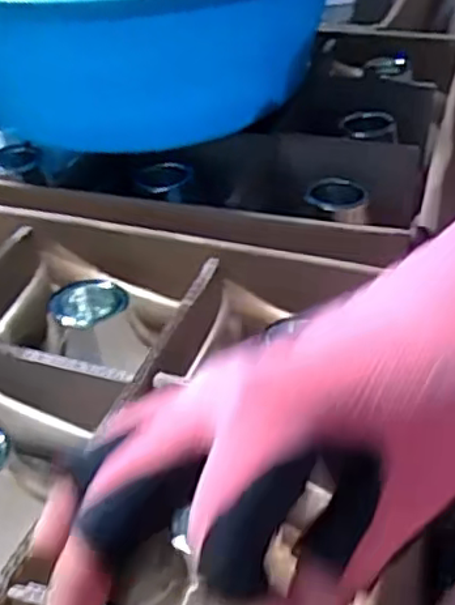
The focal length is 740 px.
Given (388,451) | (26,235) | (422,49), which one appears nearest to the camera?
(388,451)

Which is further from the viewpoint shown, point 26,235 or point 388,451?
point 26,235

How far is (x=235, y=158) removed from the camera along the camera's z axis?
2.176 feet

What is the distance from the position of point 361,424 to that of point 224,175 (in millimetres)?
511

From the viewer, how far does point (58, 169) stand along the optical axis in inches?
27.23

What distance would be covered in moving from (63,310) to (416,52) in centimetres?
58.3

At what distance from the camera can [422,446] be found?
17.3cm

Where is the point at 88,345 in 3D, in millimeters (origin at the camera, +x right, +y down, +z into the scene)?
(-90, 29, 478)

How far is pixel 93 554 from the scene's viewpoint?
17.3 cm

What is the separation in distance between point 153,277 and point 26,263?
4.17 inches

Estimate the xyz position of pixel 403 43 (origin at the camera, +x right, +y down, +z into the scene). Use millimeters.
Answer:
(197, -284, 893)

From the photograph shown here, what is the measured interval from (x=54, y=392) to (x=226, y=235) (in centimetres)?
16.4

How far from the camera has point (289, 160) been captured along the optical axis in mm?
675

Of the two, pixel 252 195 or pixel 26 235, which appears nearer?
pixel 26 235

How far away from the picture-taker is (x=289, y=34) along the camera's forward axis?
0.609 metres

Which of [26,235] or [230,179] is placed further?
[230,179]

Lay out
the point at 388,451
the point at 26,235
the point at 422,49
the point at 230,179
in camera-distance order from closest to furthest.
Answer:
the point at 388,451 < the point at 26,235 < the point at 230,179 < the point at 422,49

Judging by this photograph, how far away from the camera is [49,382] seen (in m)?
0.424

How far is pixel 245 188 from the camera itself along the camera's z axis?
66.7cm

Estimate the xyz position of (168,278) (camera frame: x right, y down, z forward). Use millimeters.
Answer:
(-43, -15, 538)

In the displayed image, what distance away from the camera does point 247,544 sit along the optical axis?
164 millimetres

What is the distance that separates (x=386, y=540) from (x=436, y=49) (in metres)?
0.802

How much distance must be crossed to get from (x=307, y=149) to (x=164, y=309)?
0.702 feet
